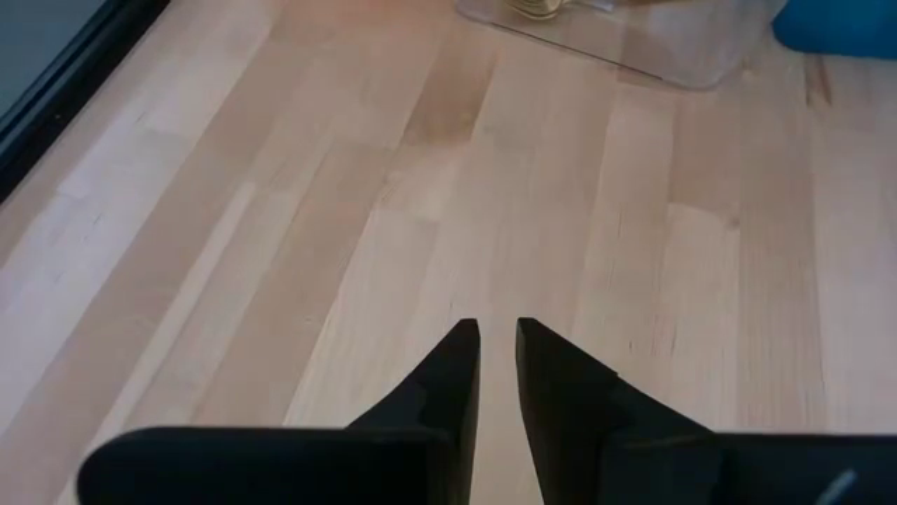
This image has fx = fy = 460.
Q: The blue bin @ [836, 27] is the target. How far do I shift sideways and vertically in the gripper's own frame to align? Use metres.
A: right 0.27 m, then up 0.10 m
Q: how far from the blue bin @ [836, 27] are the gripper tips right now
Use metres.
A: 0.40 m
